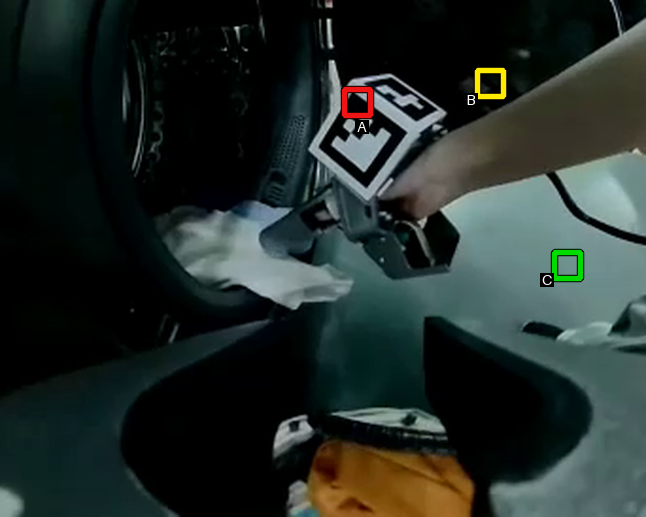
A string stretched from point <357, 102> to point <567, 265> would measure 74.7 centimeters.
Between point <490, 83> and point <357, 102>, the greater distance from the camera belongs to point <490, 83>.
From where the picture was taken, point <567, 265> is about 59.7 centimeters away.
